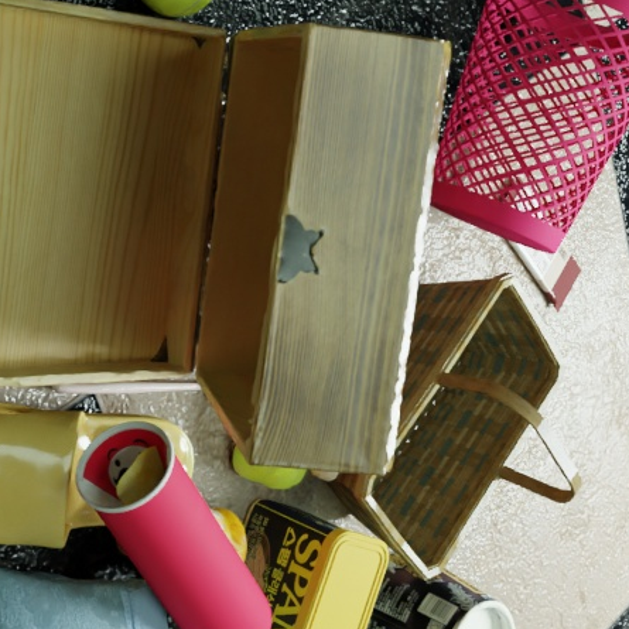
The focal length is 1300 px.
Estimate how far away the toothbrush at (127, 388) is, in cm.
101.3
